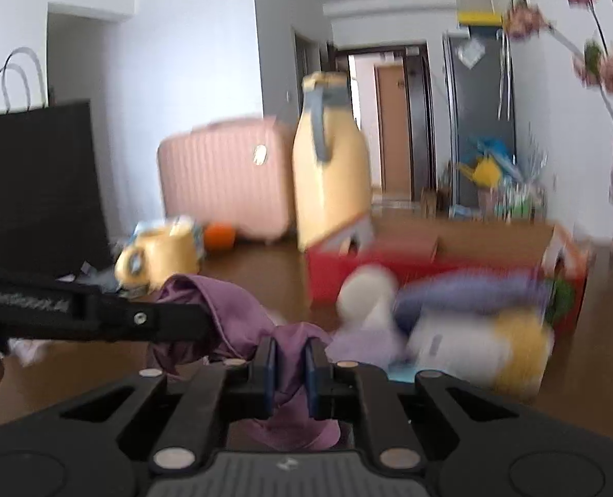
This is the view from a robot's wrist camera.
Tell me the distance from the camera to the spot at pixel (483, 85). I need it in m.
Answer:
2.71
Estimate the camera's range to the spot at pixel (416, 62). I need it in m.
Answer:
4.38
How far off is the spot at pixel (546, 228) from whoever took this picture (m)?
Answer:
0.52
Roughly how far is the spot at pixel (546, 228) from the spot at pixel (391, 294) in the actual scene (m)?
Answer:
0.32
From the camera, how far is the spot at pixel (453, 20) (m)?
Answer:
3.93
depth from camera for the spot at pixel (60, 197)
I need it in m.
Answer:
0.56
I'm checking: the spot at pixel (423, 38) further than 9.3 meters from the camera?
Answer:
no
